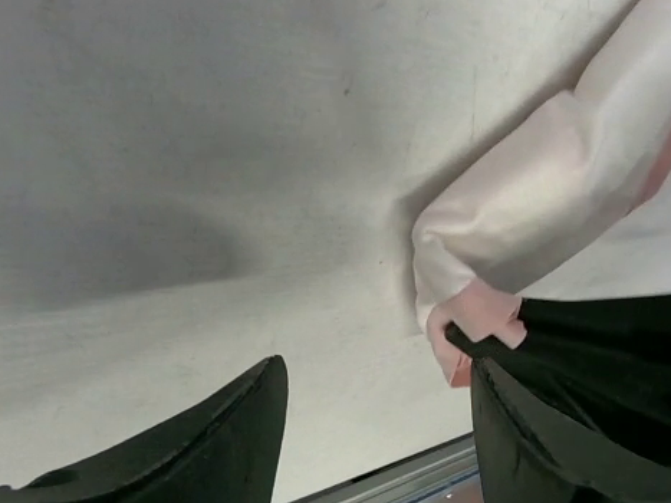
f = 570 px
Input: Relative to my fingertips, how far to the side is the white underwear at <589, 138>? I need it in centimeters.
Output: 6.5 to the right
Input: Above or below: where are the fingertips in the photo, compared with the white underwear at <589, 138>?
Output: below
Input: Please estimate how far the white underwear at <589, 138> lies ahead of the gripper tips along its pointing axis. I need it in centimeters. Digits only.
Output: 7.5
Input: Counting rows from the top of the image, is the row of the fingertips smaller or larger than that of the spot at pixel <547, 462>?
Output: smaller
